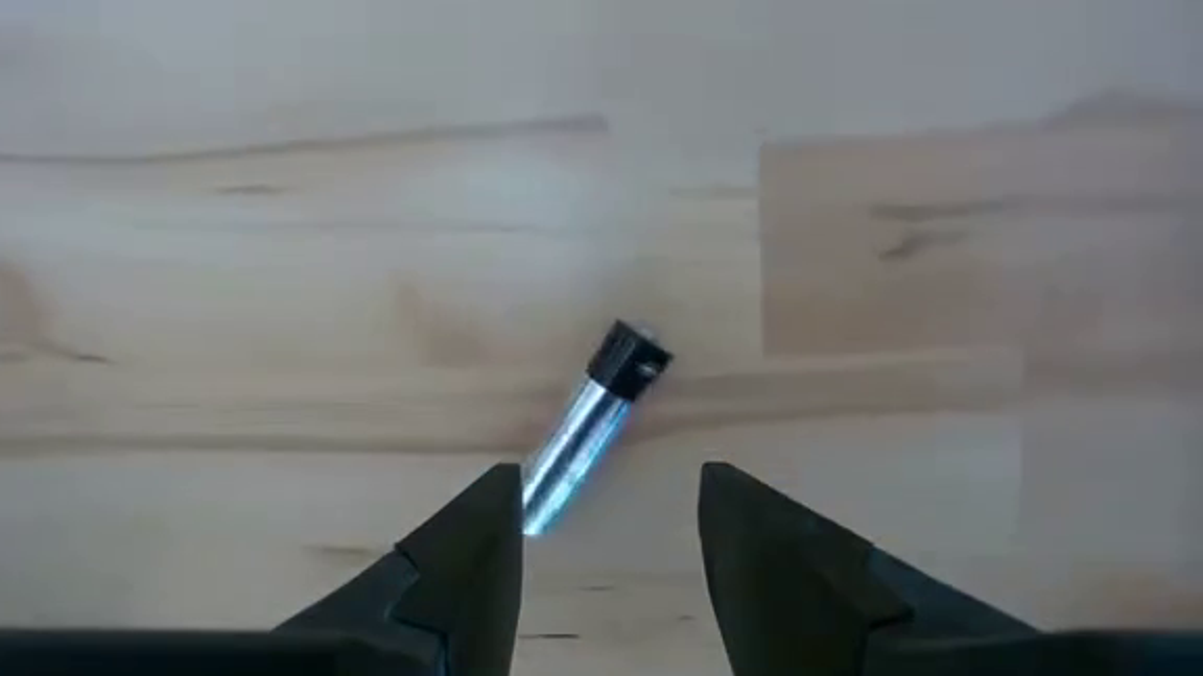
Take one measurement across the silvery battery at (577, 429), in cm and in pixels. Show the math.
Real span ≈ 1.2 cm
Edge pixels: (562, 418), (606, 449)
Span in pixels = √((606 − 562)² + (449 − 418)²) = 54 px
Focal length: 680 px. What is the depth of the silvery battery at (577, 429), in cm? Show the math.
Depth = focal length × real span ÷ span in pixels = 680 × 1.2 ÷ 54 = 15.1 cm
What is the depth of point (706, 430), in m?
0.147
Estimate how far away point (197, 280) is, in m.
0.165
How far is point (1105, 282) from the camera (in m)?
0.129
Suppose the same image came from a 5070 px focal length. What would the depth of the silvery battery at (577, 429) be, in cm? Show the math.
Depth = focal length × real span ÷ span in pixels = 5070 × 1.2 ÷ 54 = 112.7 cm
